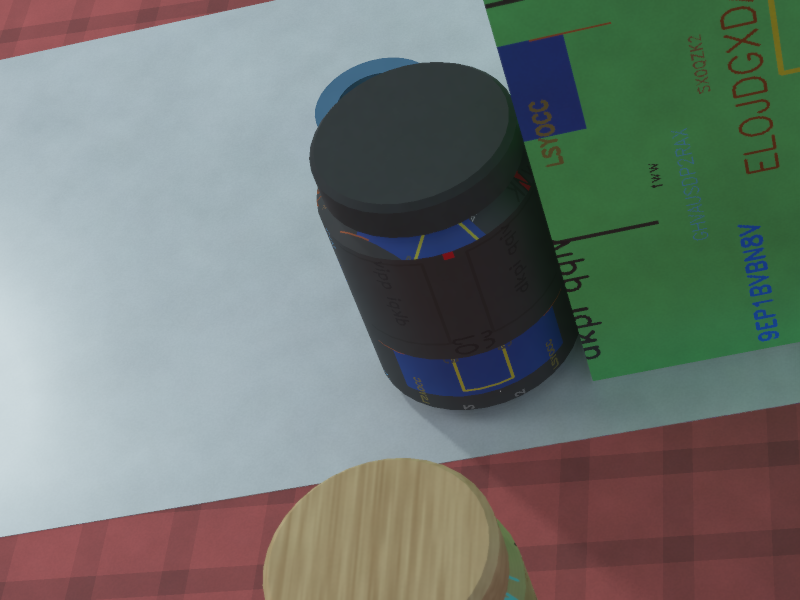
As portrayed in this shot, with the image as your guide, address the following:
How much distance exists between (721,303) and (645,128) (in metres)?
0.084

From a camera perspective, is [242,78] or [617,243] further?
[242,78]

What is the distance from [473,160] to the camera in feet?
1.883

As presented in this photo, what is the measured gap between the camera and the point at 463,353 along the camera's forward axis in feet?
2.014

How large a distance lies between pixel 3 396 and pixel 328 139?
7.40 inches

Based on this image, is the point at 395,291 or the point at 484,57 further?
the point at 484,57

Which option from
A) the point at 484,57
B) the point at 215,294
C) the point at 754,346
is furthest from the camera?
the point at 484,57

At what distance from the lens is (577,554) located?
1.949 ft

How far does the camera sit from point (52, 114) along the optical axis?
2.664 feet

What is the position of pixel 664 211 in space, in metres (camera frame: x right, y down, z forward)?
(0.081, -0.027, 0.578)

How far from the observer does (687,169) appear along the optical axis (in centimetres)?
56.6

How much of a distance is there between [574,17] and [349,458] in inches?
7.55

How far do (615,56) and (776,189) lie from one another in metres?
0.076

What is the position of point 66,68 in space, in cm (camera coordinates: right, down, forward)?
(-14.8, -10.2, 83.1)

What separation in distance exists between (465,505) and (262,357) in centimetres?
25.0

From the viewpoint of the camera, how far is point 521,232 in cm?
59.1

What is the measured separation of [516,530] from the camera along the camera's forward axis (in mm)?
606

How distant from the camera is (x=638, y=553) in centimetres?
58.9

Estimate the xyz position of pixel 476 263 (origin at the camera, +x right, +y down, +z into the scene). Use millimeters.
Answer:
(24, -11, 586)

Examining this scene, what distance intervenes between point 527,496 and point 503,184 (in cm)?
10.6

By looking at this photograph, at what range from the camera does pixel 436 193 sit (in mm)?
569

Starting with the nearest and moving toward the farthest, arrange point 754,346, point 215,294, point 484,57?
1. point 754,346
2. point 215,294
3. point 484,57

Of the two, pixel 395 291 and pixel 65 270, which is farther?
pixel 65 270
